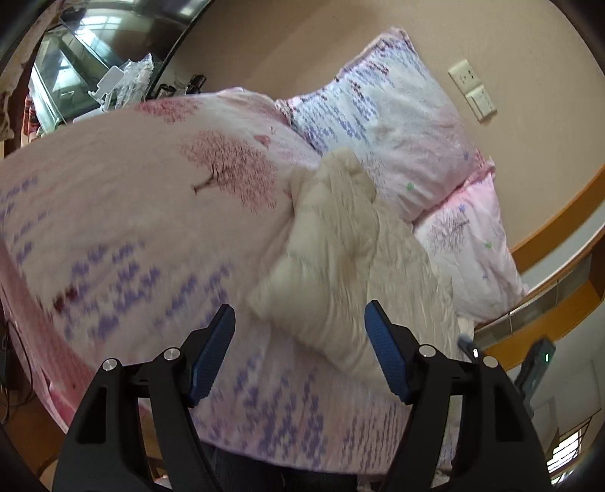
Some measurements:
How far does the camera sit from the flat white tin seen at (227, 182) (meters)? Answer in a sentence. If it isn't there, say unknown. unknown
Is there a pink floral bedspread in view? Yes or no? yes
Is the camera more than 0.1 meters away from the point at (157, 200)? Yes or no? yes
